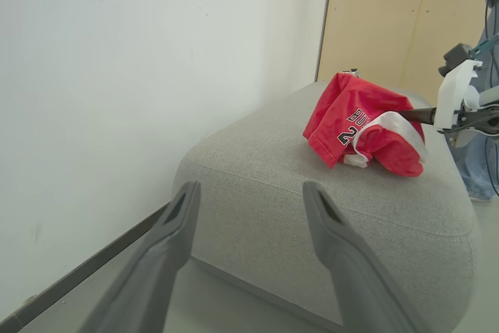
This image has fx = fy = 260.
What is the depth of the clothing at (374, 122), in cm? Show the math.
Physical span ≈ 13.1 cm
Edges: (357, 166), (388, 90)
Apparent span = sqrt((388 - 357)^2 + (166 - 90)^2) = 82 px
Distance = focal length * physical span / apparent span = 260 * 13.1 / 82 = 41.5 cm
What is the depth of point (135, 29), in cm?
59.0
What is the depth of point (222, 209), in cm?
49.2
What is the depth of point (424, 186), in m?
0.410
